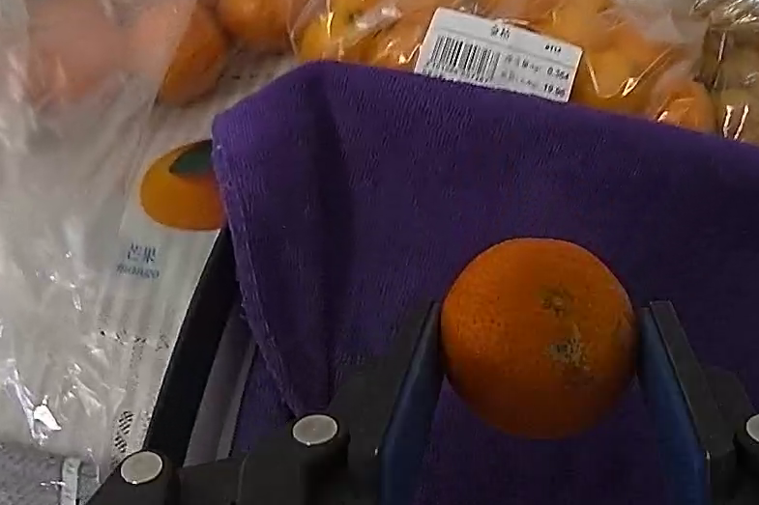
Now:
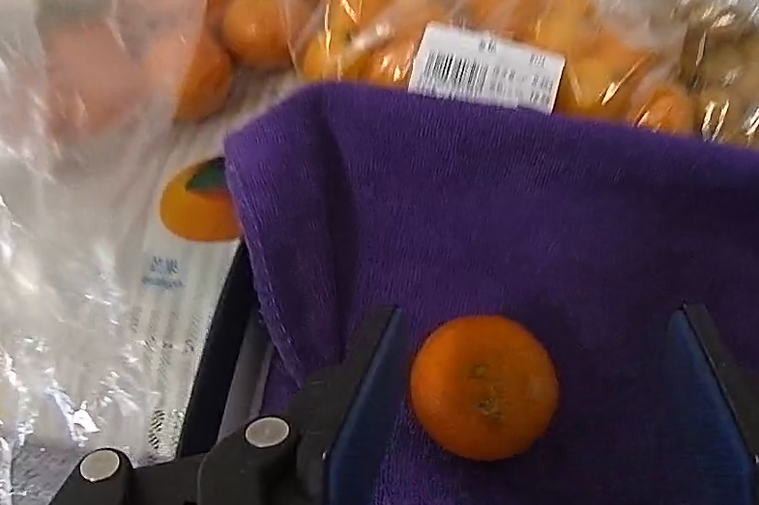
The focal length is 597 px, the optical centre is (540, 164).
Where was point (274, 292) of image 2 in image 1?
[258, 284]
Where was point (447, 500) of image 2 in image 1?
out of view
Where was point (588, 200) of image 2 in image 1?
[603, 199]
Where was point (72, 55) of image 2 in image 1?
[56, 20]
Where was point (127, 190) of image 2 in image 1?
[102, 163]
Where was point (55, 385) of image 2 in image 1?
[15, 376]
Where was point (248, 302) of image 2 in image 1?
[228, 296]
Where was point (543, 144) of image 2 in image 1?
[557, 135]
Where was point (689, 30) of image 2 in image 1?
[710, 27]
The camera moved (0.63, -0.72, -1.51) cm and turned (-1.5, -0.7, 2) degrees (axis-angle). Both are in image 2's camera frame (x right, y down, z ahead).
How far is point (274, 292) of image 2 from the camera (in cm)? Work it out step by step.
Match in image 1: (258, 284)
Lens distortion: too large to triangulate
Depth ≈ 15.4 cm
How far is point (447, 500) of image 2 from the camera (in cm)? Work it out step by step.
Match in image 1: out of view, so can't triangulate
Depth ≈ 14.6 cm
